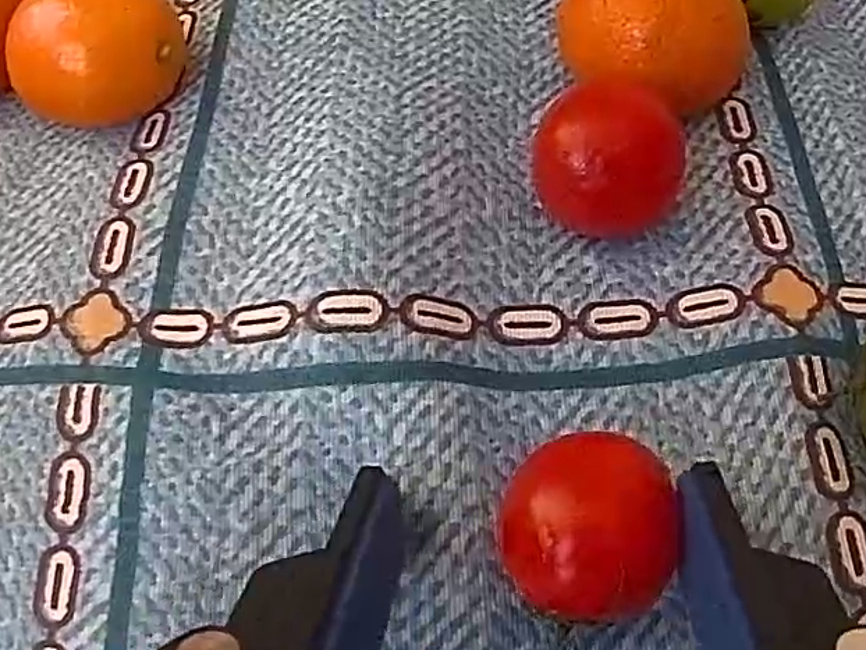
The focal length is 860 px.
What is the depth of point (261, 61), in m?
0.18
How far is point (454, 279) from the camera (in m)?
0.15
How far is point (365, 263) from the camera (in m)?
0.15
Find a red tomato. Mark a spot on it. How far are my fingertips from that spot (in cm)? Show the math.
Where the fingertips would meet: pixel (535, 493), depth ≈ 13.1 cm
Red tomato: pixel (589, 529), depth ≈ 10.9 cm
Forward = object depth − fingertip depth = 10.9 − 13.1 = -2.2 cm
Right of the fingertips ≈ 0.7 cm
Down from the fingertips ≈ -0.1 cm
Straight-line distance = √(forward² + right² + down²) = √((-2.2)² + 0.7² + (-0.1)²) = 2.3 cm
